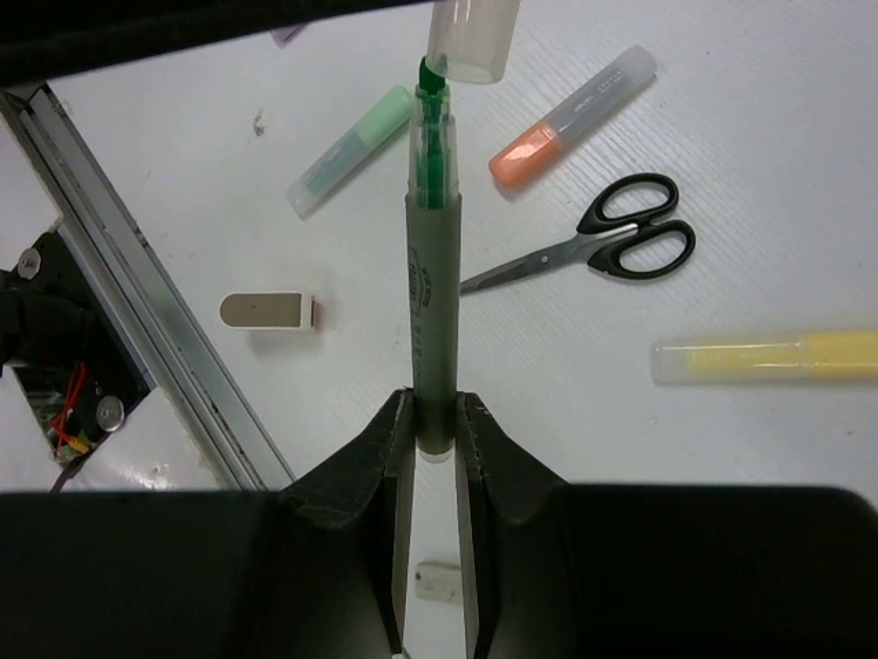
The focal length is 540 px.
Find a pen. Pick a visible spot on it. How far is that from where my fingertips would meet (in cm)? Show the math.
Where the fingertips would meet: at (434, 403), depth ~ 14.9 cm
Pen: at (434, 198), depth ~ 10.1 cm
Forward = object depth - fingertip depth = 10.1 - 14.9 = -4.8 cm
Right of the fingertips ~ 0.0 cm
Down from the fingertips ~ -4.5 cm
Distance = sqrt(forward**2 + right**2 + down**2) = sqrt((-4.8)**2 + 0.0**2 + (-4.5)**2) = 6.6 cm
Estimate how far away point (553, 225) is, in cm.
34.5
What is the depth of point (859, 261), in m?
0.288
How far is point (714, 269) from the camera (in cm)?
31.1
